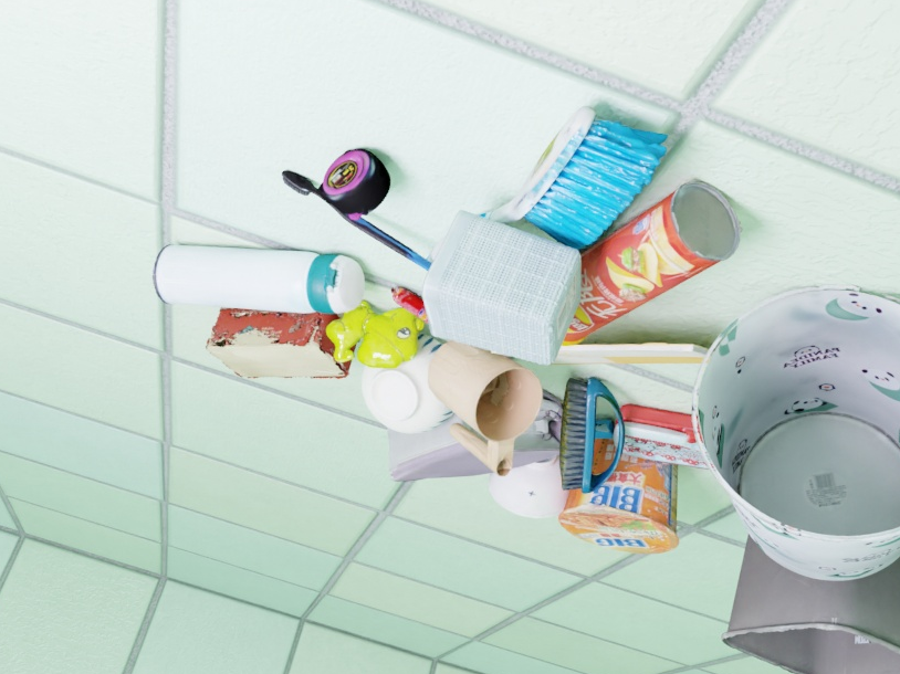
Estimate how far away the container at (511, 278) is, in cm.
85.7
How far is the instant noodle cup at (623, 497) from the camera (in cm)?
127.9
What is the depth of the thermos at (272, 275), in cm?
107.5
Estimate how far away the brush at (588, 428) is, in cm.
116.4
